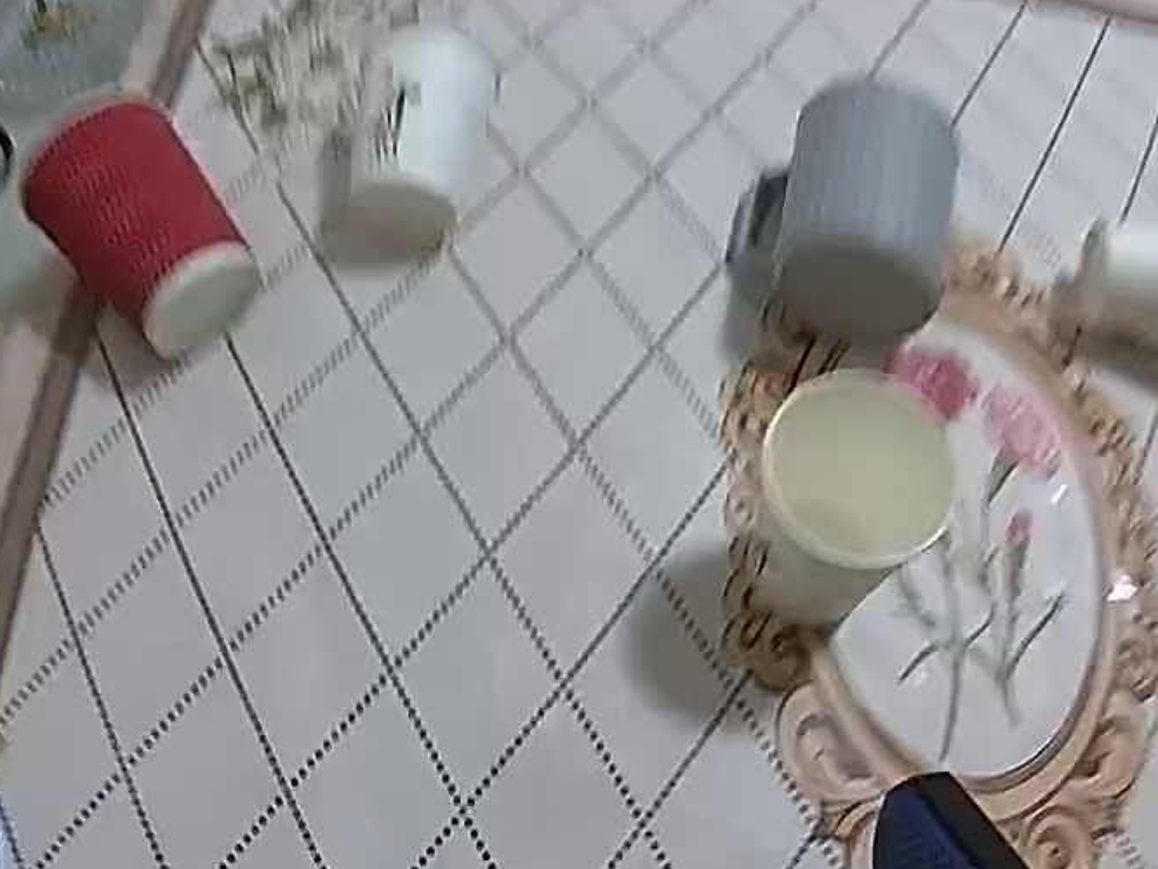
Suppose the cream cup @ (849, 487) gets towed away from the red cup @ (143, 218). Which side of the cream cup @ (849, 487) is at the back, right or left?
Left
Does the left side of the frame lie nearer to the cream cup @ (849, 487) than the right side does?
No
If a pan meant to centre the gray cup @ (863, 204) went the right way but far too far, which edge of the view would the gray cup @ (863, 204) drift toward, left or right?
Left
If pixels are streamed from the bottom row upward, does the cream cup @ (849, 487) arrive after the gray cup @ (863, 204)?
No
Which of the red cup @ (143, 218) or the cream cup @ (849, 487) leaves more empty space between itself and the bottom of the image?
The red cup
Which direction, left or right, would the gray cup @ (863, 204) need to go to end up on the other side of the red cup @ (143, 218) as seen by the camera?
Left
